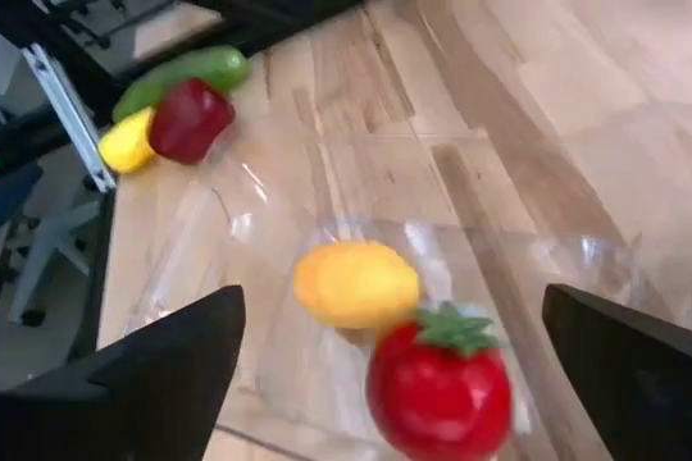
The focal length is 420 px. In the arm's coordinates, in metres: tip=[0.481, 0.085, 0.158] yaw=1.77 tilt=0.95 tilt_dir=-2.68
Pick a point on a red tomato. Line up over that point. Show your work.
Red tomato: pixel (438, 392)
Going straight down, the gripper lands at: (456, 374)
Offset right in the image: about -0.008 m
Offset up in the image: about -0.006 m
Image right, in the arm's axes = (cos(yaw), sin(yaw)) = (cos(1.77), sin(1.77)) = (-0.198, 0.980)
Image up, in the arm's axes = (-sin(yaw), cos(yaw)) = (-0.980, -0.198)
Move = offset right * image right + offset up * image up = -0.008 * (-0.198, 0.980) + (-0.006) * (-0.980, -0.198) = (0.007, -0.007) m
Target = tip + move = (0.481, 0.085) + (0.007, -0.007) = (0.488, 0.078) m
Distance to move = sqrt(0.007^2 + (-0.007)^2) = 0.010 m
Lined up before moving (within 0.02 m)? 0.010 < 0.02, so yes
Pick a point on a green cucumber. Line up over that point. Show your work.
Green cucumber: pixel (217, 64)
Going straight down, the gripper lands at: (456, 374)
Offset right in the image: about -0.216 m
Offset up in the image: about 0.339 m
Image right, in the arm's axes = (cos(yaw), sin(yaw)) = (cos(1.77), sin(1.77)) = (-0.198, 0.980)
Image up, in the arm's axes = (-sin(yaw), cos(yaw)) = (-0.980, -0.198)
Move = offset right * image right + offset up * image up = -0.216 * (-0.198, 0.980) + 0.339 * (-0.980, -0.198) = (-0.289, -0.279) m
Target = tip + move = (0.481, 0.085) + (-0.289, -0.279) = (0.192, -0.194) m
Distance to move = sqrt((-0.289)^2 + (-0.279)^2) = 0.402 m
Lined up before moving (within 0.02 m)? 0.402 >= 0.02, so no
